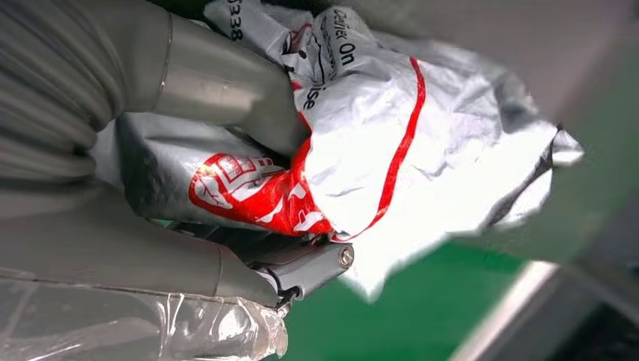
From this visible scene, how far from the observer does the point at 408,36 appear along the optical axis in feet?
0.70

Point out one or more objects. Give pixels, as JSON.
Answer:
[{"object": "parcel", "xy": [362, 143]}]
